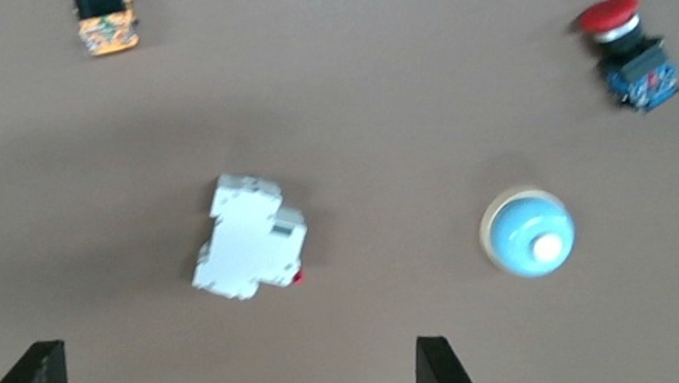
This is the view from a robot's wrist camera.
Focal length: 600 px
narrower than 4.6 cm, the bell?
no

